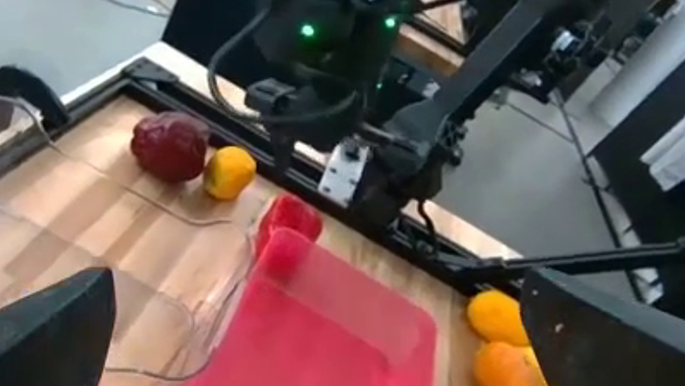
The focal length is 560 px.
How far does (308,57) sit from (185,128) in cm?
20.7

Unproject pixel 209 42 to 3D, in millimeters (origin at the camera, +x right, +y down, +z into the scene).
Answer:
(-412, -463, 1681)

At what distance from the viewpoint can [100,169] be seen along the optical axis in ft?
1.880

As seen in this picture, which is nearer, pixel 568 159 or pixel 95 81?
pixel 95 81

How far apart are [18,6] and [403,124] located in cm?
236.4

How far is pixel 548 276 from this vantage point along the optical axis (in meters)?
0.106

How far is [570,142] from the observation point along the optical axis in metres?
4.908

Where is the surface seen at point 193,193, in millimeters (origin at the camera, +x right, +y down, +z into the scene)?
(-171, 1, 624)

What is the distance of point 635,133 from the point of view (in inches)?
173.99

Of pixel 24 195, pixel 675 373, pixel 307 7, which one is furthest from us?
pixel 24 195

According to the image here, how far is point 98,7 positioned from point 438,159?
256.9 centimetres

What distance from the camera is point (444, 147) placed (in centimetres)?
66.4

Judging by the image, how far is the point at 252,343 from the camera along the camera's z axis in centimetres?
51.1

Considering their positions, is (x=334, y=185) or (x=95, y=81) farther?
(x=334, y=185)

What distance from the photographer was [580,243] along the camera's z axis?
3.388 metres

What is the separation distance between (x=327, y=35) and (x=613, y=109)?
518.8 cm

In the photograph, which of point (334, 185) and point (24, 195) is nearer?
point (24, 195)

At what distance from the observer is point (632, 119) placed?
14.964ft

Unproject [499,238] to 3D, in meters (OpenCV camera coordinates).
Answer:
(0.790, 0.233, 2.961)

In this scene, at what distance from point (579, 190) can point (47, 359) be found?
4341 mm

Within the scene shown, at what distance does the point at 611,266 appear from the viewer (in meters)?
0.701

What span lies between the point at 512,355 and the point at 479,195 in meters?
2.695

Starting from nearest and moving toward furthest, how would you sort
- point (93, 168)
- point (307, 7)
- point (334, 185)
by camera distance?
point (307, 7) → point (93, 168) → point (334, 185)
